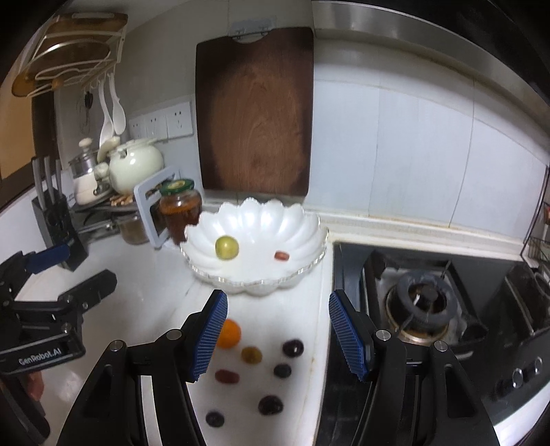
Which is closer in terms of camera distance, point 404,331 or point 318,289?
point 404,331

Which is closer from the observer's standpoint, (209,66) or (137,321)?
(137,321)

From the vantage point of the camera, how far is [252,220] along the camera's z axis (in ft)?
1.682

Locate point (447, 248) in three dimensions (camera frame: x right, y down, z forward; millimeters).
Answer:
(464, 36, 443)

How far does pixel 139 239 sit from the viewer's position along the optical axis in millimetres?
474

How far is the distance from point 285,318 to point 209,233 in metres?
0.257

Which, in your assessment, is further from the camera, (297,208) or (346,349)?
(297,208)

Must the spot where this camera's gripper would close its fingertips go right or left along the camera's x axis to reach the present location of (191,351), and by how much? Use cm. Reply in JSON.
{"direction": "left", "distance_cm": 3.3}

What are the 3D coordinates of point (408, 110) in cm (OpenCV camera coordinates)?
(28.1, -27.1, 33.4)

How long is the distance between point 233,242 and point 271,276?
101mm

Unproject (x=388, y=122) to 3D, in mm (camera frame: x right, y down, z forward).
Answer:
(238, -244, 362)

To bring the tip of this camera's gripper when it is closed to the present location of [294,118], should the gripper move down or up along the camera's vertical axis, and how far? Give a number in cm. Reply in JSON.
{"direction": "up", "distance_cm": 27.4}

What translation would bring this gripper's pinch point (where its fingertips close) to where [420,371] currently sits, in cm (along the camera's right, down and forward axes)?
(5.5, 1.7, -7.3)

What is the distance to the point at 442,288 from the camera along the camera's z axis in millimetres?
276

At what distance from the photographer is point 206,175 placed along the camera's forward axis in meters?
0.497

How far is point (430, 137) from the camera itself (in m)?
0.348

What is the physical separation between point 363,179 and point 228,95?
0.360m

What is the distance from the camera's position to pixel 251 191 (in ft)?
1.618

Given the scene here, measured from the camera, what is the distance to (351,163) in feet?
1.433

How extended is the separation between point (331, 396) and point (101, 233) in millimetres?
781

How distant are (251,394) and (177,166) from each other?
553mm

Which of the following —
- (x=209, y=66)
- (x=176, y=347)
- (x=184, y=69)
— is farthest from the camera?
(x=184, y=69)

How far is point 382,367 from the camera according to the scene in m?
0.055

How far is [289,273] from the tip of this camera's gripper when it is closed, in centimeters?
25.4

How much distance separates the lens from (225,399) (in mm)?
201

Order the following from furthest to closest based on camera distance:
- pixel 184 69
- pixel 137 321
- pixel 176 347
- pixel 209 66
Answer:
pixel 184 69 > pixel 209 66 > pixel 137 321 > pixel 176 347

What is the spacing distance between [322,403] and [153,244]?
1.536ft
